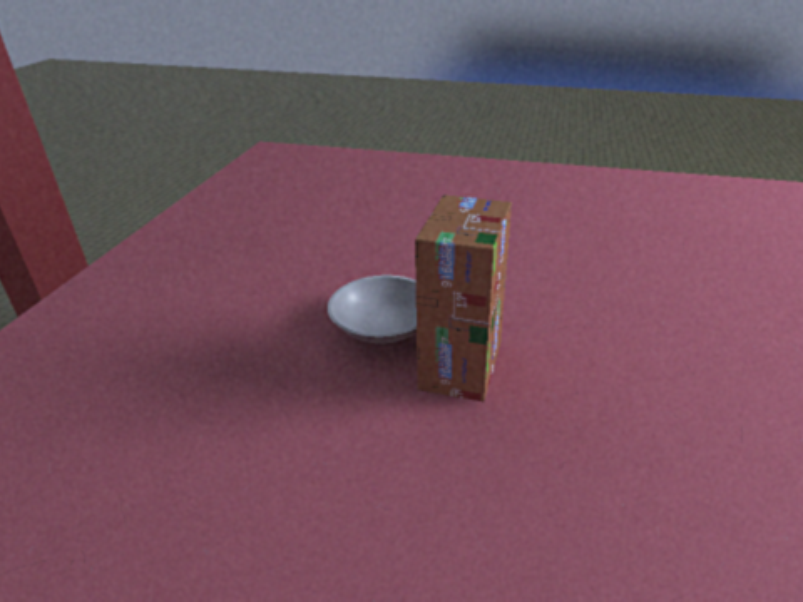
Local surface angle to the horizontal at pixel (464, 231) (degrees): 0°
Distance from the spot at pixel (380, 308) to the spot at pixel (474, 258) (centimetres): 18.5cm
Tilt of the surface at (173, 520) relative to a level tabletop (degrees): 0°
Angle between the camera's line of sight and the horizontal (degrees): 34°
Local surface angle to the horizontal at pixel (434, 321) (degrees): 90°
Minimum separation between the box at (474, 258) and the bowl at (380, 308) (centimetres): 0.5cm
